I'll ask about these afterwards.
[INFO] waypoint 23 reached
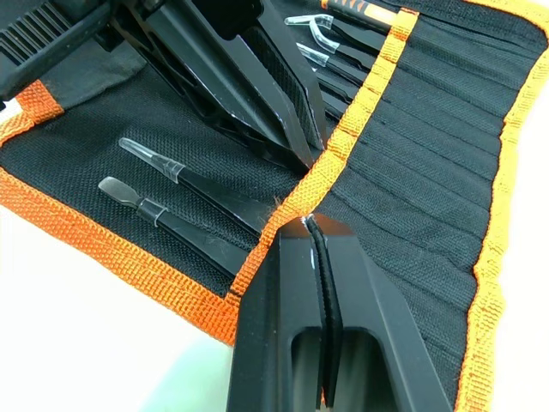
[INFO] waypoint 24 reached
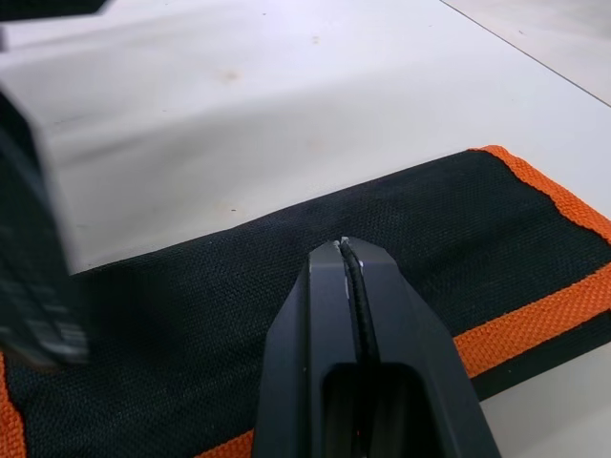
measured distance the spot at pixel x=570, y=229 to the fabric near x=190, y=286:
11.8 cm.
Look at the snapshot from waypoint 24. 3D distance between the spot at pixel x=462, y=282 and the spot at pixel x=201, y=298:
7.4 cm.
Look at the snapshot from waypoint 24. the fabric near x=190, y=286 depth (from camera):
10.4 cm.
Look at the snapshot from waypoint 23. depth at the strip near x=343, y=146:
12.3 cm.
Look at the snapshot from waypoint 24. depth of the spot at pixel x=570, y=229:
12.0 cm.
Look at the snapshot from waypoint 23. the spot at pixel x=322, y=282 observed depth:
6.5 cm.
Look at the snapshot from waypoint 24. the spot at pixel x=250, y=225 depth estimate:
12.5 cm.
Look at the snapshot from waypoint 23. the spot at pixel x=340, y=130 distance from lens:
12.8 cm.
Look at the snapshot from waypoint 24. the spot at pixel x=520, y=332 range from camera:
9.8 cm.
